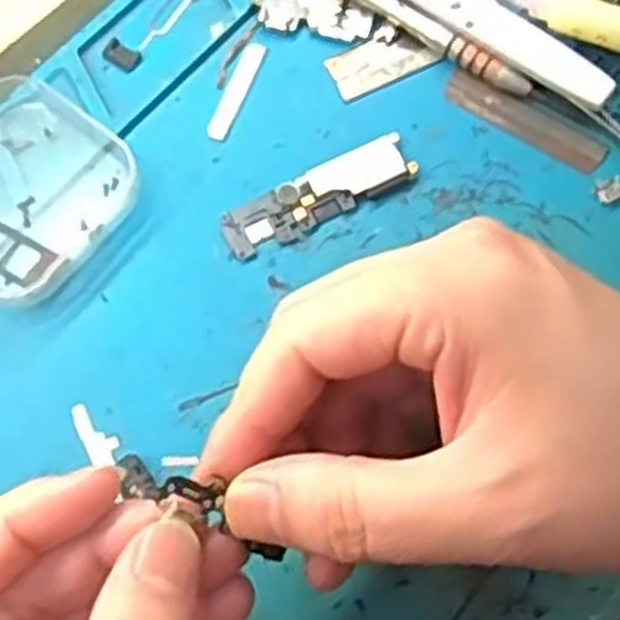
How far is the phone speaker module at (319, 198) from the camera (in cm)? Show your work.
Endpoints: (227, 246), (403, 152)
Real span ≈ 6.5 cm
Span in the image = √((403 - 227)² + (246 - 152)²) = 200 px
Focal length ≈ 940 px
Depth = focal length × real span / span in the image = 940 × 6.5 / 200 = 30.6 cm
